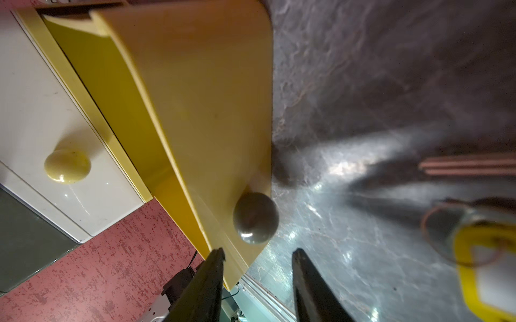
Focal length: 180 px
Operator: From the tips of the fingers, how far is it to the yellow drawer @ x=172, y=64?
Robot: 9.0 centimetres
Operator: How far does the arm still need to advance before the fingertips are even with the grey knob?
Robot: 1.6 centimetres
Operator: What planar nudge makes the fingers point straight at the grey knob?
Robot: Left by 0.0 centimetres; up by 1.6 centimetres
